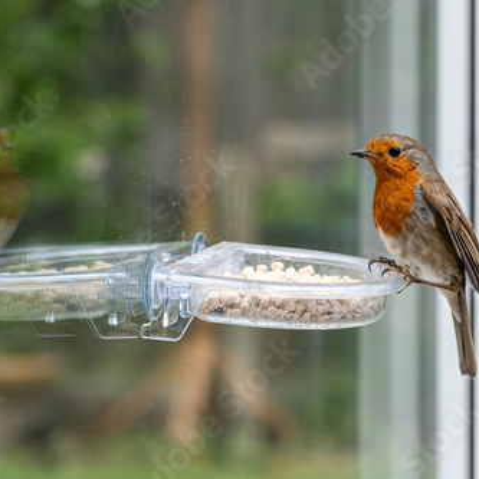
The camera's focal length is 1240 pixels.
What size is the pile of seed at (x=286, y=304) along its longest edge (meters)? Reply in plain English.
Answer: Looks like 0.090 m.
How far does the pile of seed at (x=286, y=304) lie from the point of view of this shot (meters)? Reply in plain English.
Answer: Somewhere near 0.625 m.
